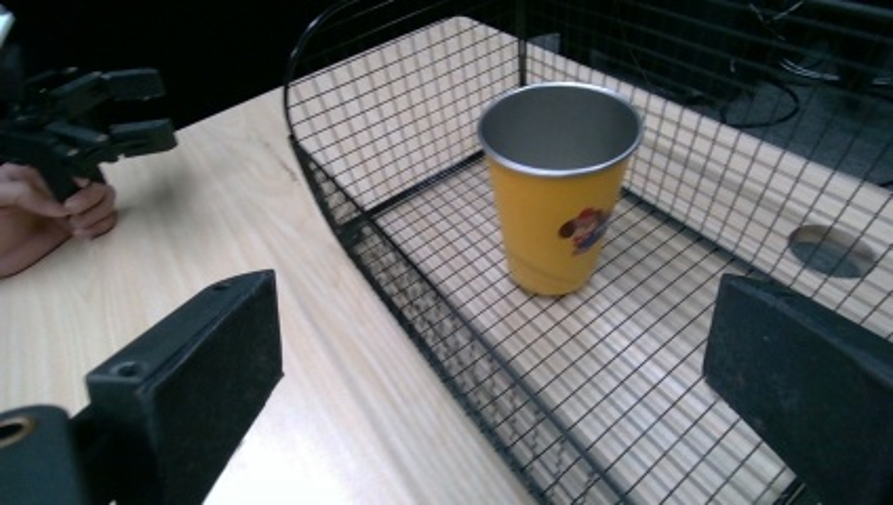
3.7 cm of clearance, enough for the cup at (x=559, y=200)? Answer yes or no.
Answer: No
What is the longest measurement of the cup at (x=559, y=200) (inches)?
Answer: 4.6 in
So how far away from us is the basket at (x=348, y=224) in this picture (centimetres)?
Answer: 37.2 cm
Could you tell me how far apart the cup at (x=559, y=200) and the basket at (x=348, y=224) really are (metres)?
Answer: 0.196 m
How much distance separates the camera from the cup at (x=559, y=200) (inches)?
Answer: 9.1 in
